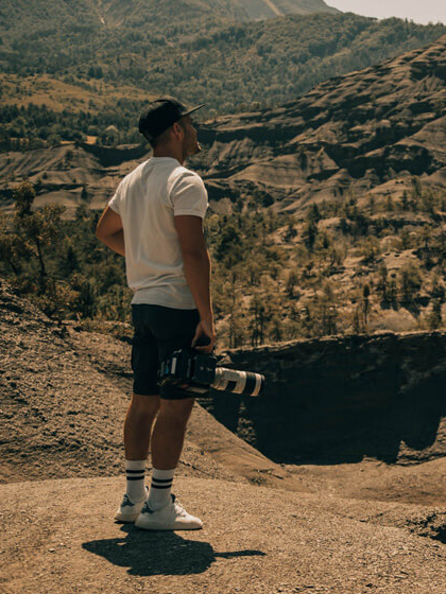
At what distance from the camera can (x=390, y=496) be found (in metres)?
14.3

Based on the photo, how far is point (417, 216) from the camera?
77.8 metres

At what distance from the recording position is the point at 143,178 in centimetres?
475

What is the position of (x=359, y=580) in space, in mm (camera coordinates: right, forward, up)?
(814, 4110, -1693)

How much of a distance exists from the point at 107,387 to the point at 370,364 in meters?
17.9

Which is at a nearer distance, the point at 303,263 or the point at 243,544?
the point at 243,544

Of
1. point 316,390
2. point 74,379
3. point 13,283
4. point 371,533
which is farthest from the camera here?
point 316,390

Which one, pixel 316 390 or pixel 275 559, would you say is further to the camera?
pixel 316 390

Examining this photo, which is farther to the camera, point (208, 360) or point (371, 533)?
point (371, 533)

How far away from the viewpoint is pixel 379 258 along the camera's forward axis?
207ft

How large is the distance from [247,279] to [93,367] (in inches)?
1808

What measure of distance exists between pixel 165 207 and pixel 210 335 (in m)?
0.90

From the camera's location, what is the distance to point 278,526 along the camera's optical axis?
515 cm

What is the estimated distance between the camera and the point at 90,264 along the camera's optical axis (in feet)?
213

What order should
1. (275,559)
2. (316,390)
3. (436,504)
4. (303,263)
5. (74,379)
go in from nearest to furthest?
(275,559) → (74,379) → (436,504) → (316,390) → (303,263)

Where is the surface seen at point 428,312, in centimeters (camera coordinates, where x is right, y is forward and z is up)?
(1518, 5072, -114)

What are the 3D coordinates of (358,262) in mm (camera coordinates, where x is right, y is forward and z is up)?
(12423, 62979, 3168)

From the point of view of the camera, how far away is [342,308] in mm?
50595

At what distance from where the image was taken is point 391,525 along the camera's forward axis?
25.0ft

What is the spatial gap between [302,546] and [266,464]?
34.3 ft

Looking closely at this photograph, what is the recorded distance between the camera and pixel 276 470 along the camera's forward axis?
14.9 metres

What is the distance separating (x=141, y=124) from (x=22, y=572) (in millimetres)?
3026

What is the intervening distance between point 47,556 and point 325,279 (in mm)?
53601
